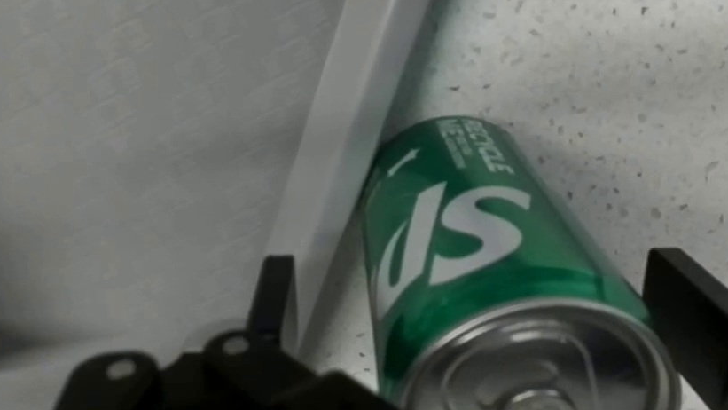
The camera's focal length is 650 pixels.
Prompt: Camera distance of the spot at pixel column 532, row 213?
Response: about 13.9 centimeters

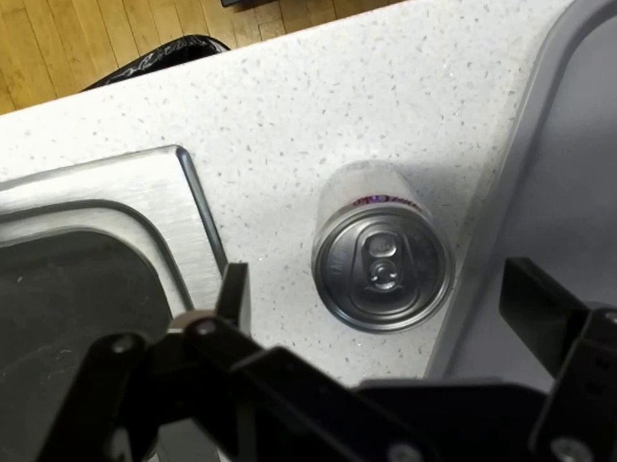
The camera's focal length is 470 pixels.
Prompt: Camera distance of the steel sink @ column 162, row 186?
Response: about 28.4 centimeters

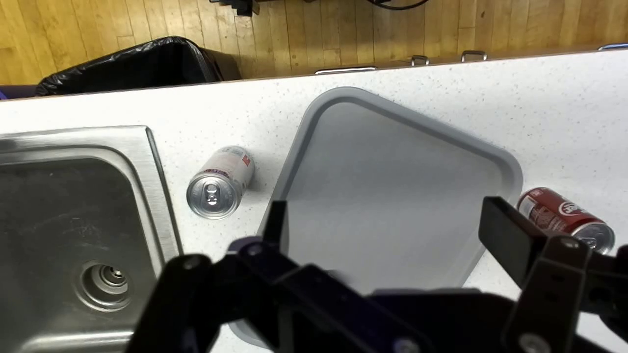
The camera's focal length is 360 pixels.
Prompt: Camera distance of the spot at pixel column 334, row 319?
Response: about 7.7 centimeters

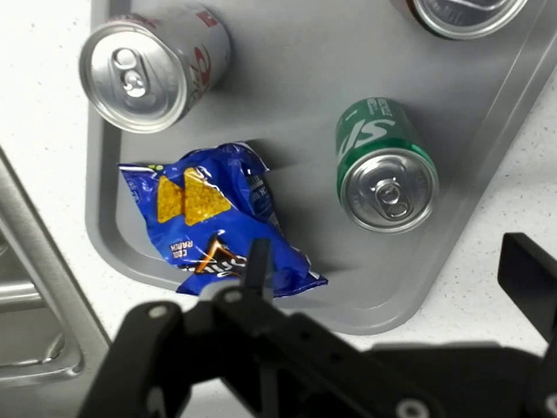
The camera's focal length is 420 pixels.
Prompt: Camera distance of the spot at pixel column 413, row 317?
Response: about 41.1 centimeters

